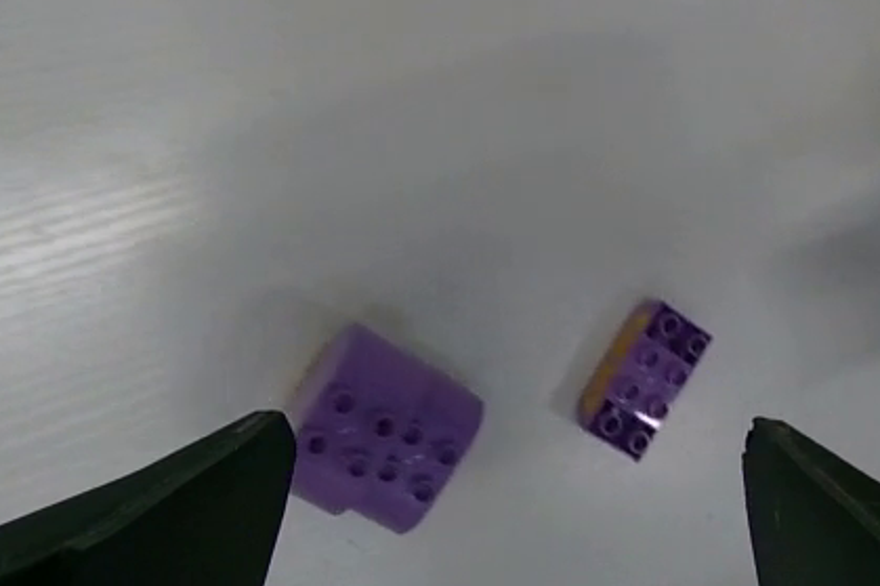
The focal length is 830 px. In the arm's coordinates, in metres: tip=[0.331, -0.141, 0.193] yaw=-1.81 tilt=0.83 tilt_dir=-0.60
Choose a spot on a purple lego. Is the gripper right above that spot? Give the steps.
Purple lego: at (385, 425)
Where the gripper would land: (371, 341)
Error right in the image ≈ 0.004 m
Error up in the image ≈ -0.028 m
Image right, in the arm's axes = (cos(yaw), sin(yaw)) = (cos(-1.81), sin(-1.81)) = (-0.237, -0.972)
Image up, in the arm's axes = (-sin(yaw), cos(yaw)) = (0.972, -0.237)
Move = error right · image right + error up · image up = 0.004 · (-0.237, -0.972) + (-0.028) · (0.972, -0.237) = (-0.028, 0.003) m
Goal = tip + move = (0.331, -0.141) + (-0.028, 0.003) = (0.303, -0.138) m
Distance to move = √((-0.028)² + 0.003²) = 0.028 m
Lined up (within 0.02 m)? 0.028 ≥ 0.02, so no
